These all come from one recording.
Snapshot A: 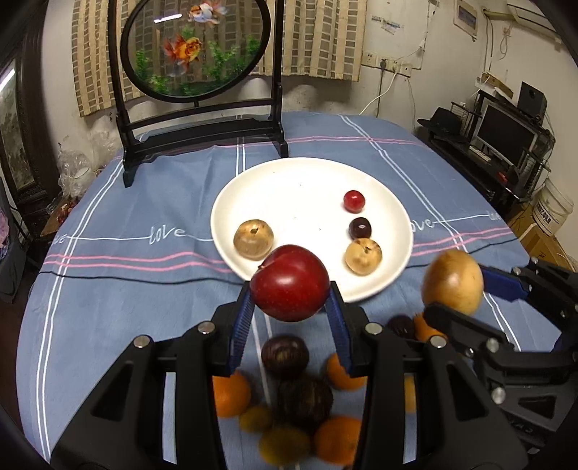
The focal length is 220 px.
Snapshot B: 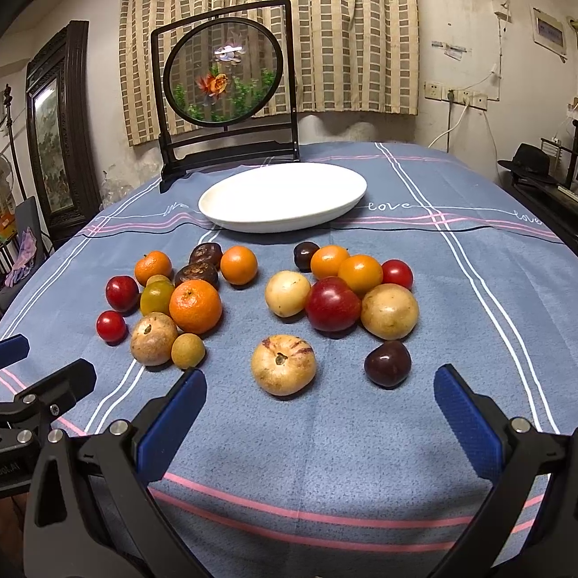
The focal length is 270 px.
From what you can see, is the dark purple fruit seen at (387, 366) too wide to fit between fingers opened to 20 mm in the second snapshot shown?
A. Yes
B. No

A. Yes

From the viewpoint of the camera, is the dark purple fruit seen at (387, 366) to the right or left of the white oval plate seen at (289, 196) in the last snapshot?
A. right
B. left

A. right

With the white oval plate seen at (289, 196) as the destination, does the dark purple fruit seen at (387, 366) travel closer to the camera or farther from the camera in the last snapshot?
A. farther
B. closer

A. farther

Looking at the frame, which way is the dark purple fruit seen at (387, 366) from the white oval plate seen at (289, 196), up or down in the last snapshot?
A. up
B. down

B. down

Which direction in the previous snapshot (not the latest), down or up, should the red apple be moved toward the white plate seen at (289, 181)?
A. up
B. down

A. up

